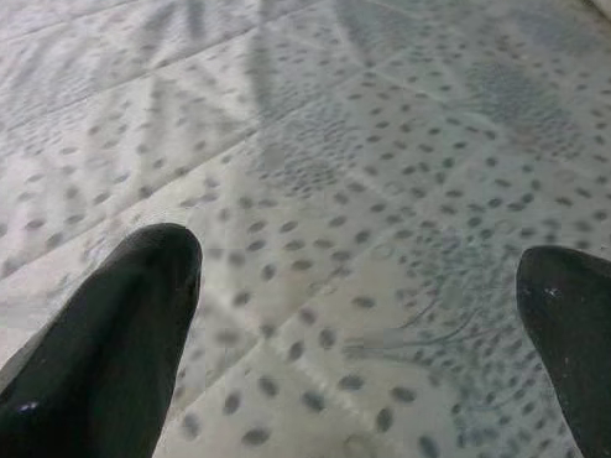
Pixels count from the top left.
Query: What is the distance between the camera and the surface at (407, 255)?
Result: 9.0 inches
Query: Camera distance of the surface at (397, 433)?
Result: 6.8 inches
Query: Let me know the depth of the surface at (319, 183).
Result: 10.3 inches
Query: I wonder if the surface at (136, 443) is further away from the camera than the surface at (199, 375). (Y/N)
Result: N
